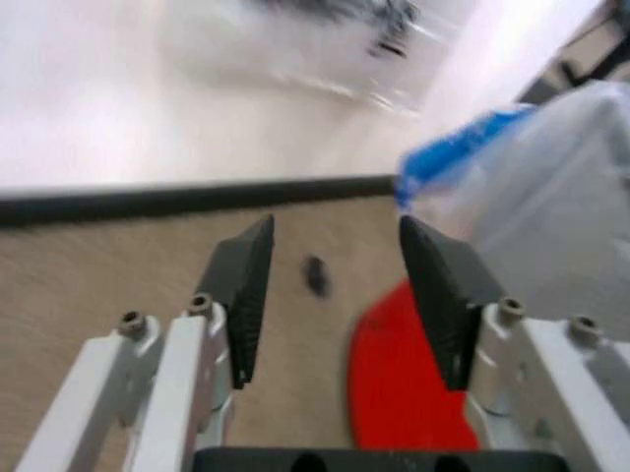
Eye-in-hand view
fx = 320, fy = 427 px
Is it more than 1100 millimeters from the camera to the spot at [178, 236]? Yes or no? No.
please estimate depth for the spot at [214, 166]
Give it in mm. 446 millimeters from the camera.
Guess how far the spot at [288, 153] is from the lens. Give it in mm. Roughly 489 millimeters from the viewpoint.
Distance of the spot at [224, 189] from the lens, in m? That's 0.484 meters.
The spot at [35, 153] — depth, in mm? 332 millimeters or so.
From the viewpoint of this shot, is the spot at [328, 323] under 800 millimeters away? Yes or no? Yes.
